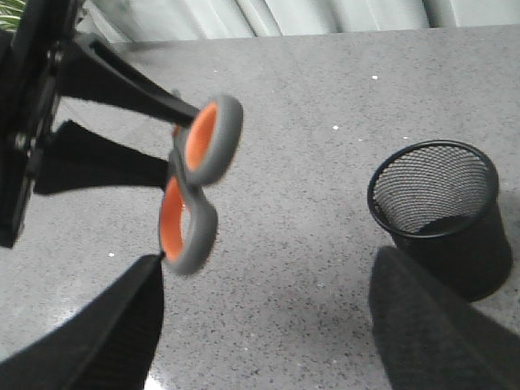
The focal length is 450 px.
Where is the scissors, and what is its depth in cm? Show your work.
Location: (206, 145)
Edges: (173, 271), (215, 96)
Size in the image = √((215 - 173)² + (271 - 96)²) = 180 px
Actual size ≈ 7.4 cm
Distance = focal length × actual size / size in the image = 450 × 7.4 / 180 = 18.5 cm
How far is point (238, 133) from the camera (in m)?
0.174
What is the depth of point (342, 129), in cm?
55.4
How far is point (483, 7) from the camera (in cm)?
54.2
